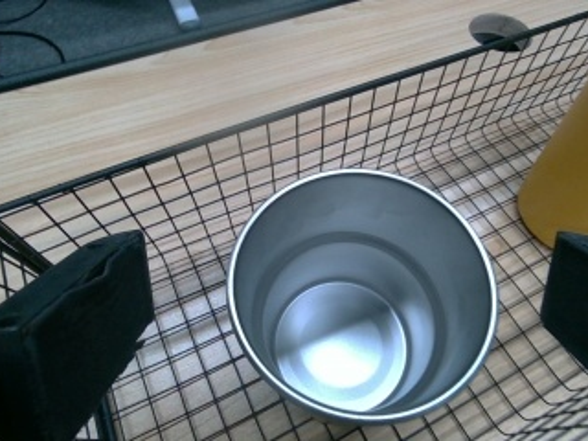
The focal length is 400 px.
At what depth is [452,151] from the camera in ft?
0.808

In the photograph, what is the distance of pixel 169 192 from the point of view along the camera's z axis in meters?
0.233

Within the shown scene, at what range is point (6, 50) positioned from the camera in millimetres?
1278

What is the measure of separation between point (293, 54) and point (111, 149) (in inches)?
5.72

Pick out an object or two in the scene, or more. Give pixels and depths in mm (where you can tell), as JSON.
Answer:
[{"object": "steel cup", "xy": [362, 294], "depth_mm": 194}, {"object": "wire basket", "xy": [192, 166]}]

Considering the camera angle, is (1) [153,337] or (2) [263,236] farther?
(1) [153,337]

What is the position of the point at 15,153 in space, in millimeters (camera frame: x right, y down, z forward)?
(-171, -41, 248)

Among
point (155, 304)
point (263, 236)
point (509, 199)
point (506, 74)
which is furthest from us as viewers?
point (506, 74)

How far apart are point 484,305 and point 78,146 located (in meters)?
0.244

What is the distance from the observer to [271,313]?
17.5 centimetres

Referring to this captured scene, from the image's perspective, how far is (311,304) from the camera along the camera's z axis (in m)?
0.194

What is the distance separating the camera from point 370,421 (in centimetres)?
9.7

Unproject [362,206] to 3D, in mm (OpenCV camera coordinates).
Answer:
(26, -5, 151)

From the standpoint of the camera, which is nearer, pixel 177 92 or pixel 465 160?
pixel 465 160

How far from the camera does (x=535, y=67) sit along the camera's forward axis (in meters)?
0.289

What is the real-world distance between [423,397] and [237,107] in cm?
21.4

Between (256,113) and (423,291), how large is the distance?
0.539 feet

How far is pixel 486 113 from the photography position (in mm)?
264
